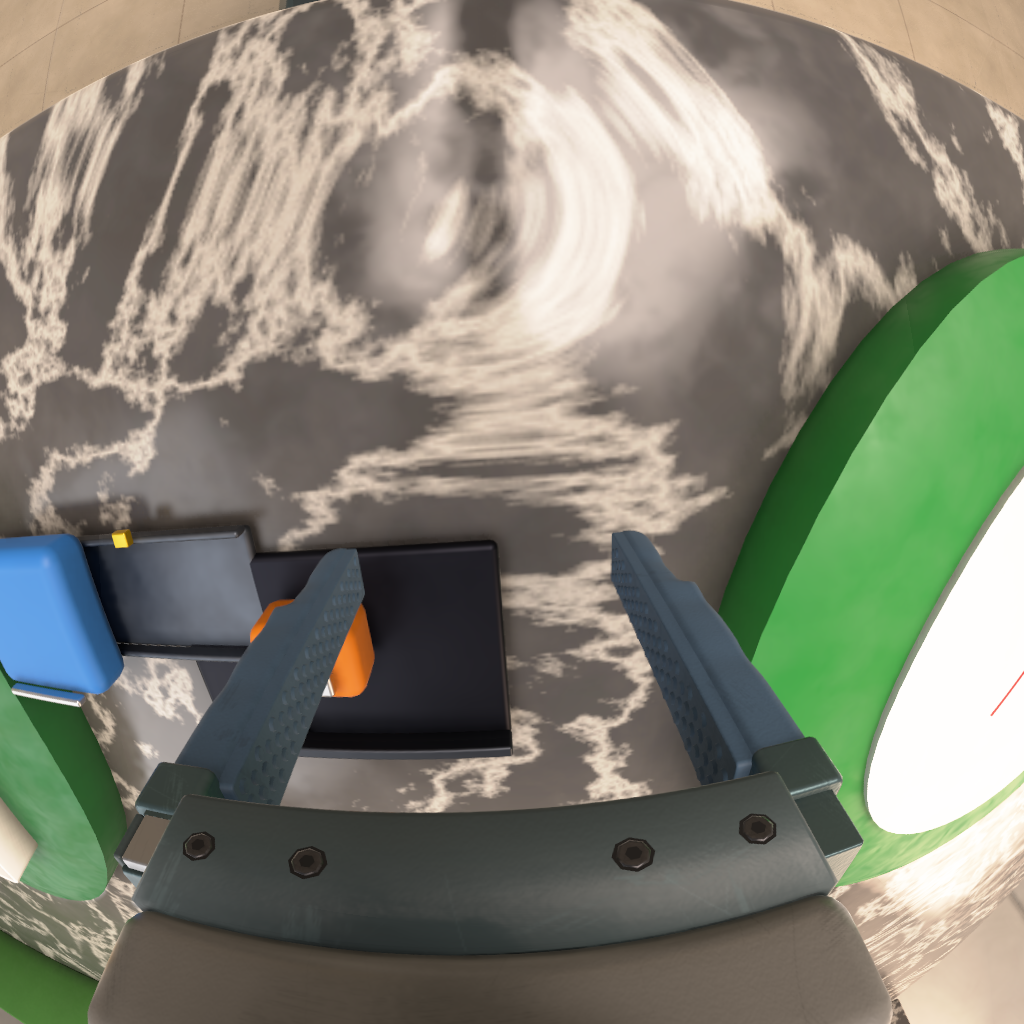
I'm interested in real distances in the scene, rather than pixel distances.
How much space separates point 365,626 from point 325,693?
37mm

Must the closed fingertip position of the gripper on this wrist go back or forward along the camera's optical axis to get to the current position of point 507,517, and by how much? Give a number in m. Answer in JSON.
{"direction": "forward", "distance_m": 0.074}

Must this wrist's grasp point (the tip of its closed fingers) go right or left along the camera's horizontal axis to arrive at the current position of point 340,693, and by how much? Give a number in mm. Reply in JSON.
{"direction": "left", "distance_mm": 69}

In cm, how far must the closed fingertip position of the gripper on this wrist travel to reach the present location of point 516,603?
9.5

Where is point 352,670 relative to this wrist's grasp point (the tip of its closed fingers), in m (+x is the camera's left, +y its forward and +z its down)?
(0.061, 0.049, 0.053)

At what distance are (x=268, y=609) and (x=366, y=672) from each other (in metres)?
0.06

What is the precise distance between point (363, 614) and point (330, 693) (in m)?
0.04

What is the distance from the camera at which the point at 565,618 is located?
26.1 centimetres

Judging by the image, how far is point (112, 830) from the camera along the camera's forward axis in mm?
296

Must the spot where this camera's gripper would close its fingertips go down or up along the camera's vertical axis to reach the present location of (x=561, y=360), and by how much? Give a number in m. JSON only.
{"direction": "up", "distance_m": 0.082}

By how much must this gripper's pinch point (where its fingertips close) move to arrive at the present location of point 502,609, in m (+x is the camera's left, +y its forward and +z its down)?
(-0.004, 0.085, 0.030)

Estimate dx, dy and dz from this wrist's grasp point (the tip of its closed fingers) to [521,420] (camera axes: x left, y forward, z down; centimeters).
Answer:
(-1.3, 6.0, -5.7)

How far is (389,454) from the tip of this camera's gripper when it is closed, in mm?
88

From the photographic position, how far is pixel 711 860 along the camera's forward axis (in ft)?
0.15

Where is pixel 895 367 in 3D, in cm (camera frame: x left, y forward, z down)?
(-17.0, 18.5, -6.4)

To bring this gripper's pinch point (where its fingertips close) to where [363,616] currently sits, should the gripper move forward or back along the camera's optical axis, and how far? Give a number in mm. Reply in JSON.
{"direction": "forward", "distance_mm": 65}

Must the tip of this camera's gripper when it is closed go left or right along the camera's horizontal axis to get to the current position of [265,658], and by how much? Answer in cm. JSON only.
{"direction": "left", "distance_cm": 4.5}

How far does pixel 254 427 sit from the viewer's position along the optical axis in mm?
222

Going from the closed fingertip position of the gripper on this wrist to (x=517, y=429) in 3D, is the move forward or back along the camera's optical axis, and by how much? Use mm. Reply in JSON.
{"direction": "forward", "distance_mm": 61}

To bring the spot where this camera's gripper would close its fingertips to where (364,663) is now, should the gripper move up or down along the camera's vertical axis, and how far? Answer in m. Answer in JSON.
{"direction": "down", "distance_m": 0.052}
